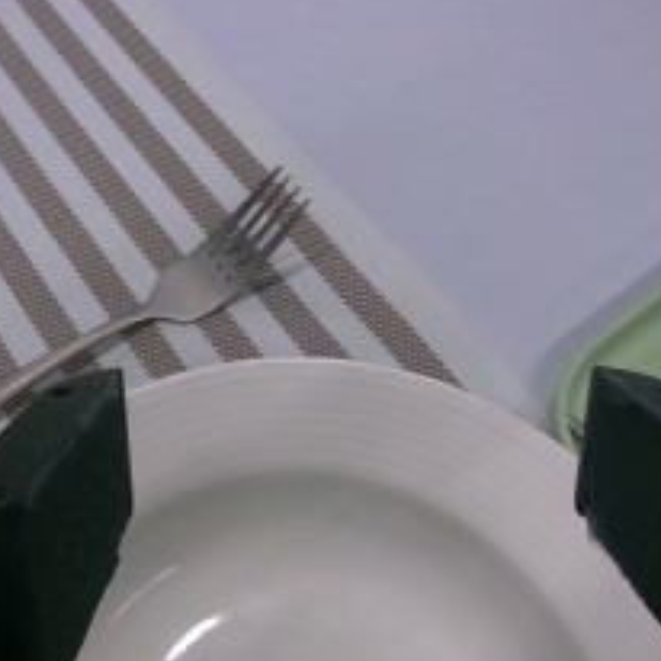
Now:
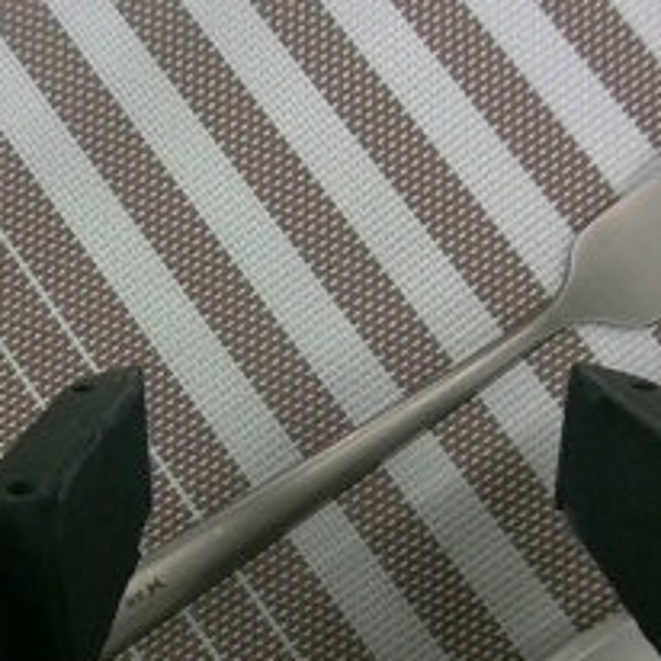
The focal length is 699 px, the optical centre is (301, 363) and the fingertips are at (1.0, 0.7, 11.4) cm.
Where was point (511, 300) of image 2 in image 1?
[116, 303]
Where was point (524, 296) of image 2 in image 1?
[123, 301]
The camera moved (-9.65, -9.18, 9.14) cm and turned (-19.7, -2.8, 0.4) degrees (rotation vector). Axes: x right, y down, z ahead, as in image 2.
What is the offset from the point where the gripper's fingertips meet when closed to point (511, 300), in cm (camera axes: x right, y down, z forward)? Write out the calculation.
Match in image 1: (116, 303)
Lens distortion: small
Corrected for the turn = (116, 303) rotated by (19.7, 2.8, -0.4) degrees = (135, 47)
Parallax in x = 135 - 511 = -376 px
Pixels from centre = 135 - 301 = -166 px
Depth = (focal length * move right - pixels from centre * move ahead) / parallax = (699 * (-9.65) - (-166) * 9.14) / (-376) = (-6745.35 - (-1517.24)) / (-376) = -5228.11 / (-376) = 13.9 cm
Right of the camera = (x - centre x) * depth / focal length = (511 - 301) * 13.9 / 699 = 4.2 cm
Down from the camera = (y - centre y) * depth / focal length = (300 - 363) * 13.9 / 699 = -1.3 cm
From the fingertips = (right, down, depth) - fingertips = (4.2, -1.3, 13.9) - (1.0, 0.7, 11.4) = (3.2, -2.0, 2.5) cm
Between the fingers? no
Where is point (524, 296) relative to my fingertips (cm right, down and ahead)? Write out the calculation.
Match in image 1: (123, 301)
Lens distortion: small
Corrected for the turn = (123, 301) rotated by (19.7, 2.8, -0.4) degrees = (143, 44)
Parallax in x = 143 - 524 = -381 px
Pixels from centre = 143 - 301 = -158 px
Depth = (focal length * move right - pixels from centre * move ahead) / parallax = (699 * (-9.65) - (-158) * 9.14) / (-381) = (-6745.35 - (-1444.12)) / (-381) = -5301.23 / (-381) = 13.9 cm
Right of the camera = (x - centre x) * depth / focal length = (524 - 301) * 13.9 / 699 = 4.4 cm
Down from the camera = (y - centre y) * depth / focal length = (296 - 363) * 13.9 / 699 = -1.3 cm
From the fingertips = (right, down, depth) - fingertips = (4.4, -1.3, 13.9) - (1.0, 0.7, 11.4) = (3.4, -2.0, 2.5) cm
Between the fingers? no
